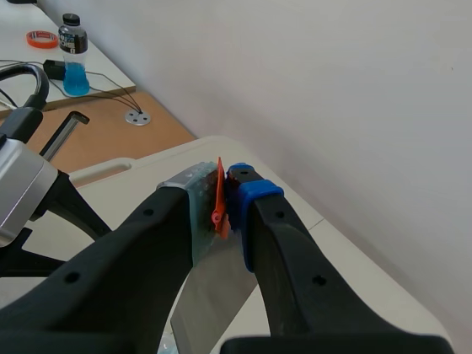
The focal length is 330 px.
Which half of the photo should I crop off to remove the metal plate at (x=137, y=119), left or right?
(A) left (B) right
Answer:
A
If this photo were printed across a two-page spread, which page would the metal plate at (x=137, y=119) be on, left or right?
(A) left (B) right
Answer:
A
